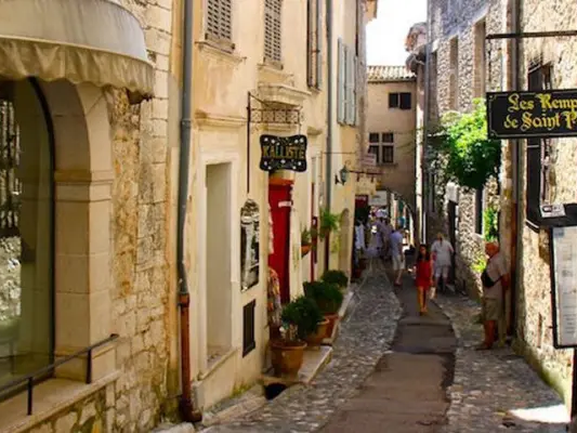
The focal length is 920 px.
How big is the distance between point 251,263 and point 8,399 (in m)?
5.13

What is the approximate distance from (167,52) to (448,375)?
6.40 metres

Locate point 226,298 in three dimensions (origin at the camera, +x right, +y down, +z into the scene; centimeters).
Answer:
(-63, 84, 945)

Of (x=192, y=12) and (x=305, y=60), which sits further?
(x=305, y=60)

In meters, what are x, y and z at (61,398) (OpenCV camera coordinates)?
(-1.42, 1.14, 5.74)

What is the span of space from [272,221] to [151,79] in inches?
285

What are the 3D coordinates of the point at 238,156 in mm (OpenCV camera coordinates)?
(-531, -641, 9819)

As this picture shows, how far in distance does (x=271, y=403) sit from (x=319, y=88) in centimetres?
741

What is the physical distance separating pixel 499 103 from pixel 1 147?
3.23 m

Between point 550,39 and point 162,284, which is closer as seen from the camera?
point 162,284

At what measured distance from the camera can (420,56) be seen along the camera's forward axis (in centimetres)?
2832

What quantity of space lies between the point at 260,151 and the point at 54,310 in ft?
16.7

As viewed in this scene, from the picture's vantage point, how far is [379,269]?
27.8m

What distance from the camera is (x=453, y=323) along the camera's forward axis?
55.8ft

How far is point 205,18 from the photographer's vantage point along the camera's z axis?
851 cm

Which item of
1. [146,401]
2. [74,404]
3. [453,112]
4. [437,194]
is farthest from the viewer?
[437,194]

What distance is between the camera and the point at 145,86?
5279 millimetres

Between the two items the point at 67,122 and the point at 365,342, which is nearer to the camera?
the point at 67,122

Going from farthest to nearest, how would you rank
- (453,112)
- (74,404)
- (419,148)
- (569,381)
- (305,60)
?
(419,148)
(453,112)
(305,60)
(569,381)
(74,404)

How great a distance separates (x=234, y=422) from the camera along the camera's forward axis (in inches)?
335

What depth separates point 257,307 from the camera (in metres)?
10.9

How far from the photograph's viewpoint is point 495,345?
13.9 metres

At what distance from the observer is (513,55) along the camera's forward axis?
43.9ft
